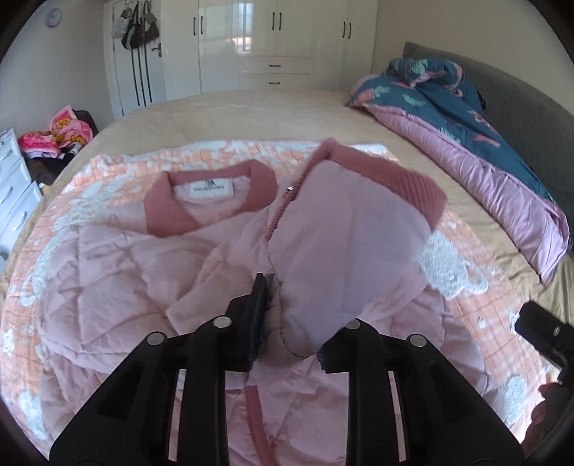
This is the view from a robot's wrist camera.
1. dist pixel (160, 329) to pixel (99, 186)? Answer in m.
0.490m
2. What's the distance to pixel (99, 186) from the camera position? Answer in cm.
40.4cm
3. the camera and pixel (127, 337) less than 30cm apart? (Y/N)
Y
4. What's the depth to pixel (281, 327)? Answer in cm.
7.9cm
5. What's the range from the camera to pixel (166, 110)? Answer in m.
0.927m
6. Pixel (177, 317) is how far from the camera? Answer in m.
0.145m
